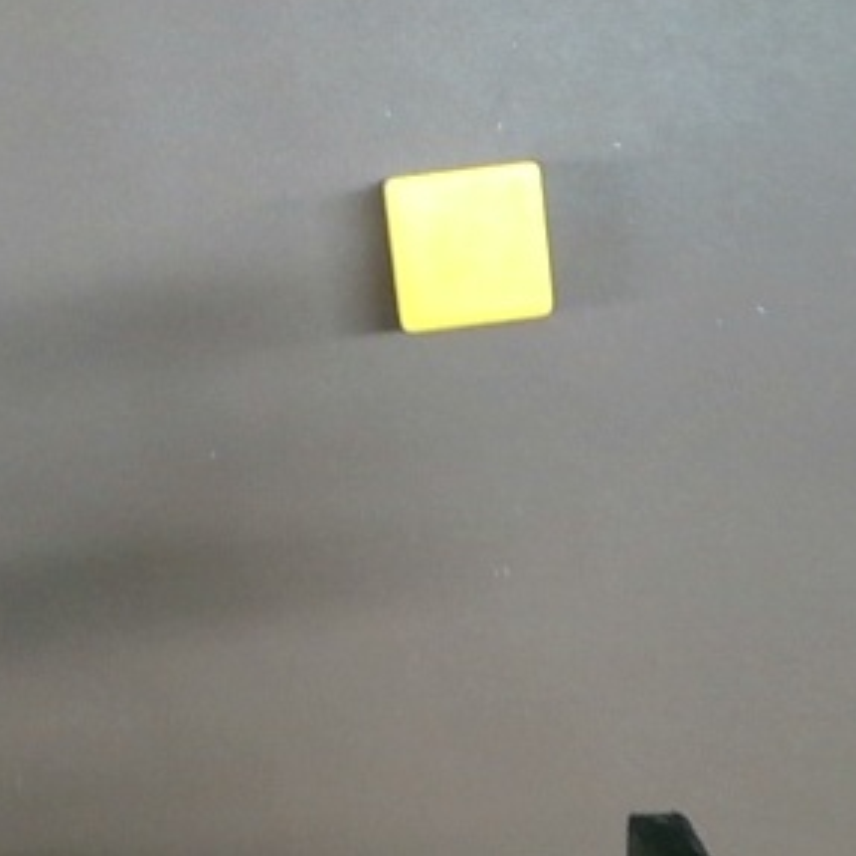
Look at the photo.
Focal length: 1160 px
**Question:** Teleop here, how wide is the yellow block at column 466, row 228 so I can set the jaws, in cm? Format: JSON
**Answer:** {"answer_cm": 5.0}

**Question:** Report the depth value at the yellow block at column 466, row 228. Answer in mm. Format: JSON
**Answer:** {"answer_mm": 366}

